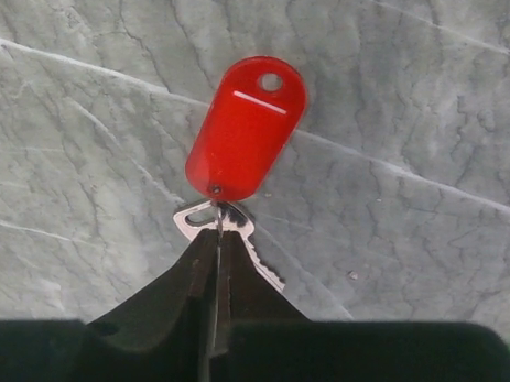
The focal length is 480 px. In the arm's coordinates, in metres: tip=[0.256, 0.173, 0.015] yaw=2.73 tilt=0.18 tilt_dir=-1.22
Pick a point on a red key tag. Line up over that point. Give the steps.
Red key tag: at (258, 102)
Spot straight below the gripper: (221, 218)
Error right in the image: about 0.011 m
Error up in the image: about 0.047 m
Image right, in the arm's axes = (cos(yaw), sin(yaw)) = (cos(2.73), sin(2.73)) = (-0.916, 0.400)
Image up, in the arm's axes = (-sin(yaw), cos(yaw)) = (-0.400, -0.916)
Move = error right * image right + error up * image up = 0.011 * (-0.916, 0.400) + 0.047 * (-0.400, -0.916) = (-0.029, -0.039) m
Target = tip + move = (0.256, 0.173) + (-0.029, -0.039) = (0.227, 0.134) m
Length of the move = sqrt((-0.029)^2 + (-0.039)^2) = 0.049 m
Lined up already (within 0.02 m)? 0.049 >= 0.02, so no
